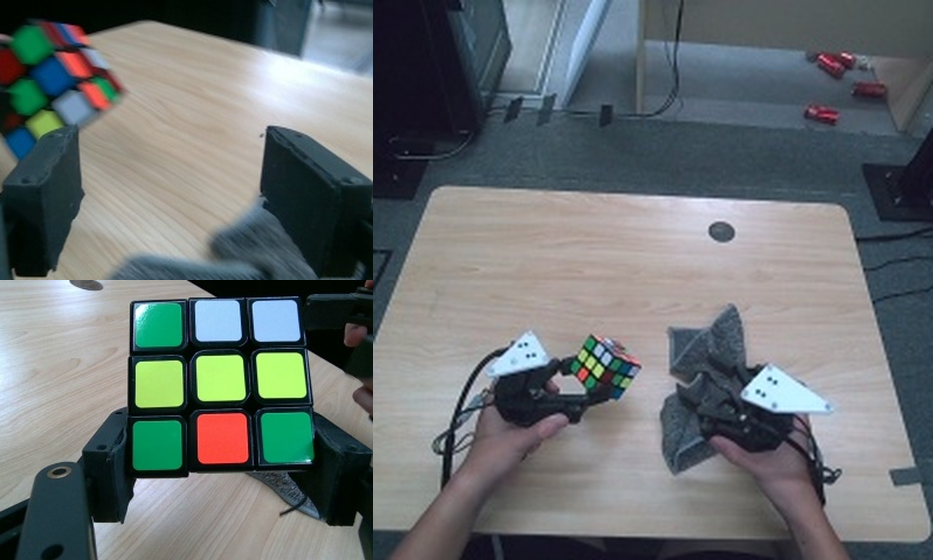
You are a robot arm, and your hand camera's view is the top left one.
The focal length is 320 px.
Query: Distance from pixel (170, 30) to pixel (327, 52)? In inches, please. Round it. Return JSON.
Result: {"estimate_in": 81}
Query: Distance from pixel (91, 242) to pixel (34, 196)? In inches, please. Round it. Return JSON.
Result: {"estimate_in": 6}
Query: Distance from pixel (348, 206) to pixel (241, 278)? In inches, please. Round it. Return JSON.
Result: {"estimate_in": 5}
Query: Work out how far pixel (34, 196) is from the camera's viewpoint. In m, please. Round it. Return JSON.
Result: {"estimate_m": 0.06}
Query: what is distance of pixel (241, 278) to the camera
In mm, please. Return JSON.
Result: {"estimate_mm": 179}
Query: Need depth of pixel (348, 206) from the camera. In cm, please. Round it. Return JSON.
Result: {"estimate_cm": 7}
